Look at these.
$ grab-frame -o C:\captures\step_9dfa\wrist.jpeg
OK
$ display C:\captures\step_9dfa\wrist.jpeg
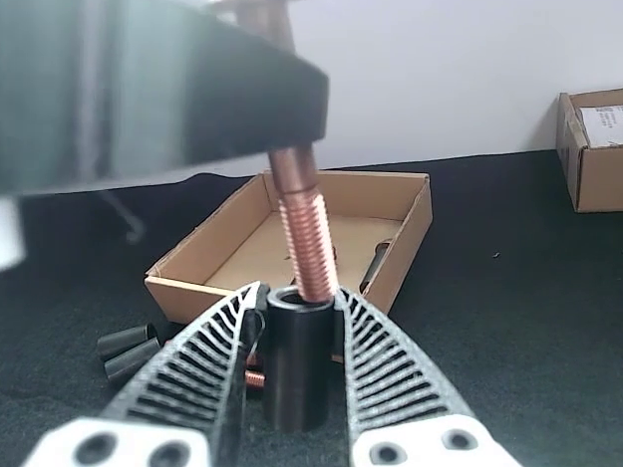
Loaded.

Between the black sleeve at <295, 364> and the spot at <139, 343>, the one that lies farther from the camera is the spot at <139, 343>.
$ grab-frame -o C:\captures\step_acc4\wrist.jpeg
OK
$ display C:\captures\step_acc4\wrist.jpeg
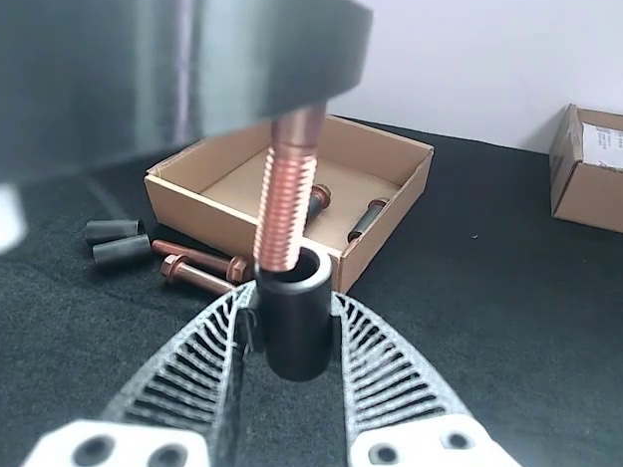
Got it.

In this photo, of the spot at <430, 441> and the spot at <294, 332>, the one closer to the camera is the spot at <430, 441>.
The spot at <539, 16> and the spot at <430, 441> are 41.1 cm apart.
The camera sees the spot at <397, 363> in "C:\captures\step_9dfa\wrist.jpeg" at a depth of 9.6 cm.
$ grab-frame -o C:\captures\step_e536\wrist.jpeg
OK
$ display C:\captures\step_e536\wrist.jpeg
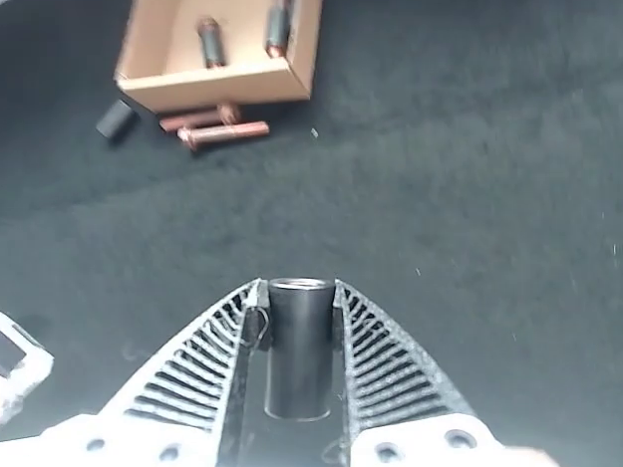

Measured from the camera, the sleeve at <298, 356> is 12.5 cm away.
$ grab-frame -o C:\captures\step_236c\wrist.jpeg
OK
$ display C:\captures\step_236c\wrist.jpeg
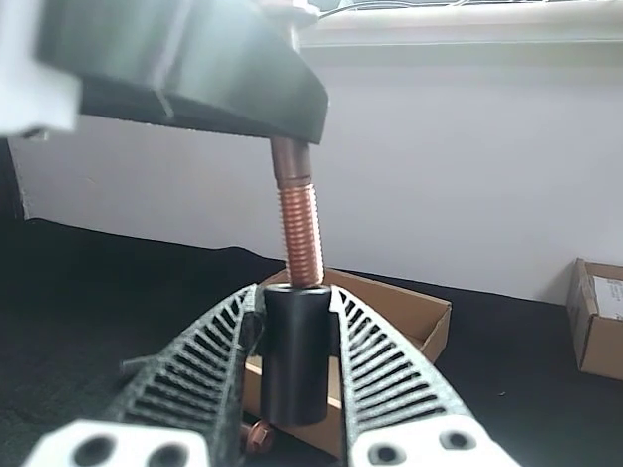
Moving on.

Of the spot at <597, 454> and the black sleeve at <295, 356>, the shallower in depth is the black sleeve at <295, 356>.
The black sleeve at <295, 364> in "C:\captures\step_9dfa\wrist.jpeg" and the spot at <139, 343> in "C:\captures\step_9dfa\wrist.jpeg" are 22.0 cm apart.
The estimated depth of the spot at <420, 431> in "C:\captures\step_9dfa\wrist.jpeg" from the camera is 7.9 cm.
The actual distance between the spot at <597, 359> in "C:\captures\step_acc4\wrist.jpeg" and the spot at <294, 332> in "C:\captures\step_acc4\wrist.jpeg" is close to 22.5 cm.
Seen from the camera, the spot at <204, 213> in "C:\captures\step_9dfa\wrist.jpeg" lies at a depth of 47.2 cm.
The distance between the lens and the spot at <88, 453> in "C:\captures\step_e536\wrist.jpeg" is 7.4 cm.
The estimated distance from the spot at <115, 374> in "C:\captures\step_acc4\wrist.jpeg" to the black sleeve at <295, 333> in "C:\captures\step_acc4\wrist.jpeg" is 17.4 cm.
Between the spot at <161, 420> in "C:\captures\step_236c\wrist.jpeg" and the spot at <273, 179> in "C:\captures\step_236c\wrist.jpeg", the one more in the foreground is the spot at <161, 420> in "C:\captures\step_236c\wrist.jpeg".
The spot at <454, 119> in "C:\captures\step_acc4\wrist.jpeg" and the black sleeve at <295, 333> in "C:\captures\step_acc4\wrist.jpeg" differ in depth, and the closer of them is the black sleeve at <295, 333> in "C:\captures\step_acc4\wrist.jpeg".
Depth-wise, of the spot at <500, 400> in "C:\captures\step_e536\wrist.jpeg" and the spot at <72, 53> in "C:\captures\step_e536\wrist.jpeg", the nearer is the spot at <500, 400> in "C:\captures\step_e536\wrist.jpeg".
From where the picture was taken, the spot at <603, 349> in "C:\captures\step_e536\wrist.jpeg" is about 24.2 cm away.
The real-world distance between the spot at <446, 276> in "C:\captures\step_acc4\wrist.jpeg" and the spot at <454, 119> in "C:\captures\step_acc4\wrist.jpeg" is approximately 21.2 cm.
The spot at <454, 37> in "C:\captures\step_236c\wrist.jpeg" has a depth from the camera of 35.9 cm.
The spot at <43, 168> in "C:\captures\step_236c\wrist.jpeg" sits 66.0 cm from the camera.
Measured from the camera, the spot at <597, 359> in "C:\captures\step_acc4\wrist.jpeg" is 26.1 cm away.
